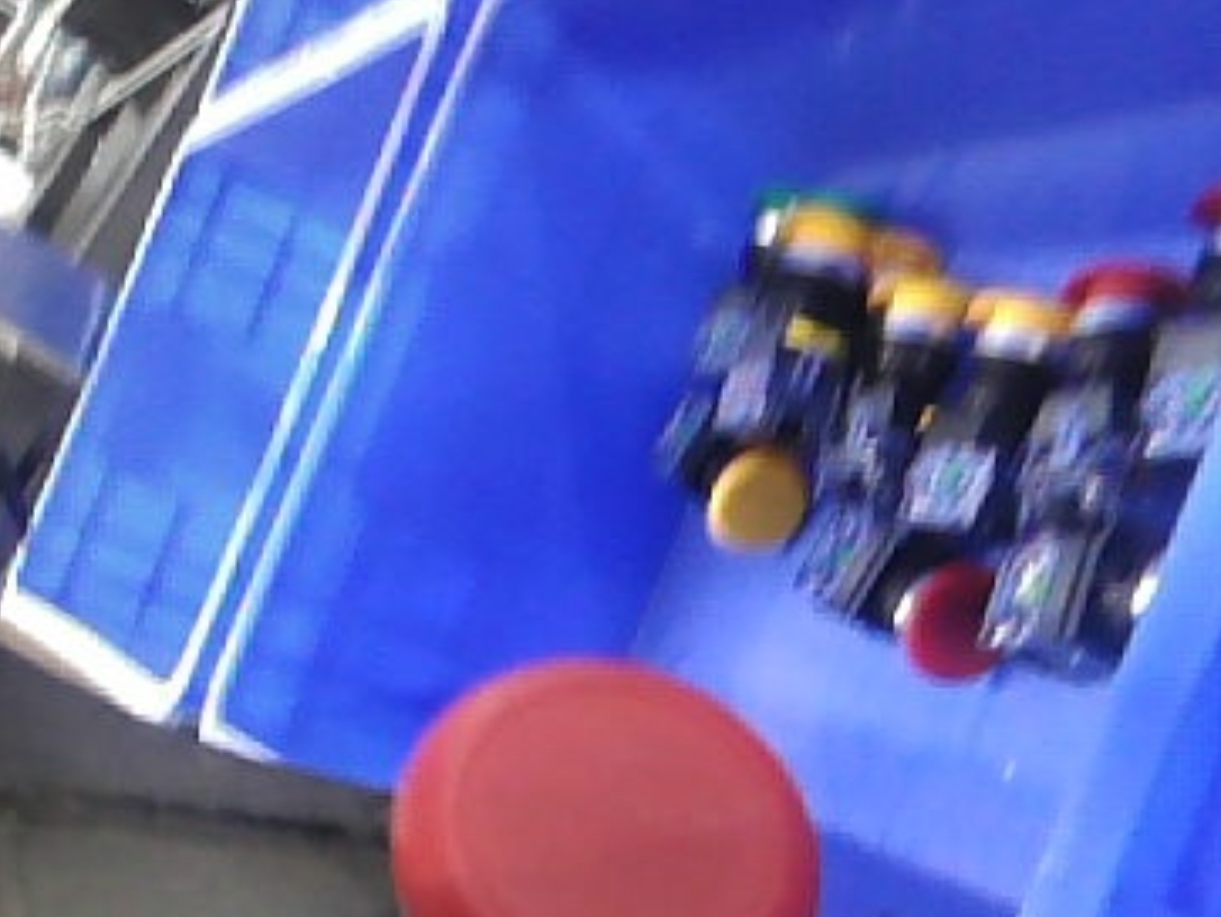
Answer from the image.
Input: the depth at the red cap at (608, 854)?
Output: 14 centimetres
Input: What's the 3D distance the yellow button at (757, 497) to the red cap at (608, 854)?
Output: 48 centimetres
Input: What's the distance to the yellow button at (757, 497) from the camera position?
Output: 61 centimetres
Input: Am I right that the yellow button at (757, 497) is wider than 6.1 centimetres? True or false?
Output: false
